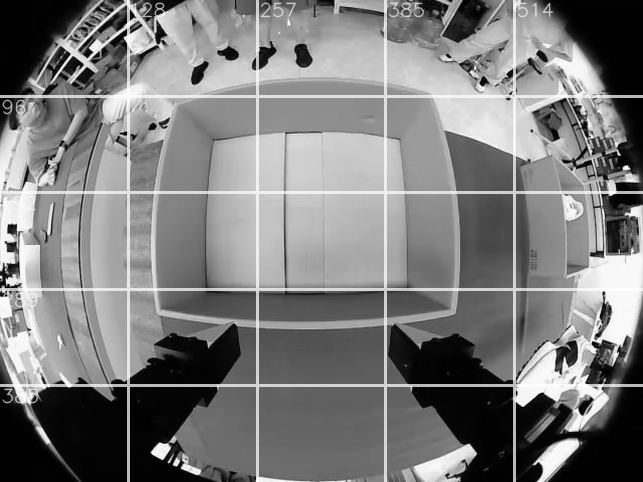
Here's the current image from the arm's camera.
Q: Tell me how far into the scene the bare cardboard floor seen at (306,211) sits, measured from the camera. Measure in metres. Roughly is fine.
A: 0.34 metres
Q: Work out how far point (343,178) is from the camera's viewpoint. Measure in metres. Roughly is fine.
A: 0.34 metres
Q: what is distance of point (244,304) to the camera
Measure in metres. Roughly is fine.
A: 0.26 metres
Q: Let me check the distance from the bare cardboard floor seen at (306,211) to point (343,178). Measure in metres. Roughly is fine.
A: 0.08 metres
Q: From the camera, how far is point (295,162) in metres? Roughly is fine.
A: 0.34 metres
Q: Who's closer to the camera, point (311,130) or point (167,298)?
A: Point (167,298)
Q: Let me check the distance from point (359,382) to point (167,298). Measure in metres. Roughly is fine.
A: 0.36 metres
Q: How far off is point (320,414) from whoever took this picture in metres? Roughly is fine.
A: 0.34 metres
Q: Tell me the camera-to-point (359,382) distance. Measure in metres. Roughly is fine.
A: 0.35 metres
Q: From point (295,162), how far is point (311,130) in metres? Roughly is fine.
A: 0.07 metres
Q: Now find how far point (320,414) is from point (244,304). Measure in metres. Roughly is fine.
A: 0.31 metres
